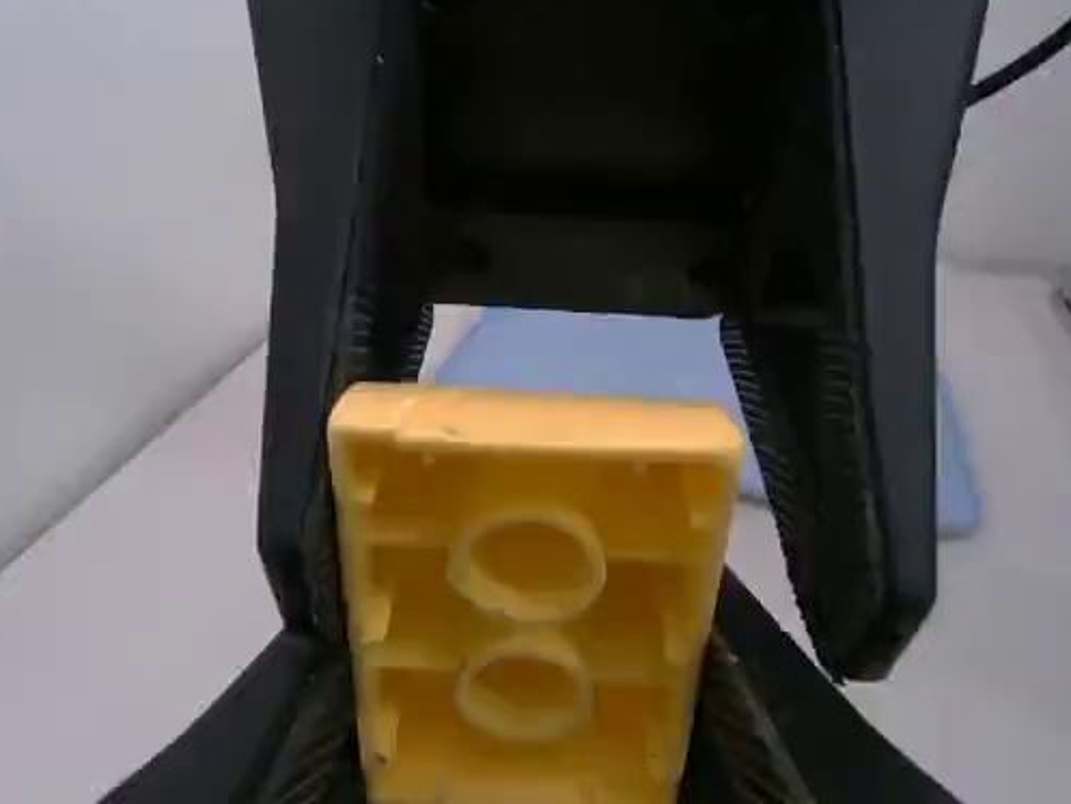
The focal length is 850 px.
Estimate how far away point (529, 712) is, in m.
0.077
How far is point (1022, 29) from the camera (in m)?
0.745
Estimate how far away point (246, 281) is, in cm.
70.5
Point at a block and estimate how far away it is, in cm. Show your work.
Pixel: (531, 598)
Endpoints: (345, 593), (716, 593)
Span in pixels = 716 - 345 = 371 px
Real span ≈ 3.1 cm
Depth = focal length * real span / span in pixels = 850 * 3.1 / 371 = 7.1 cm
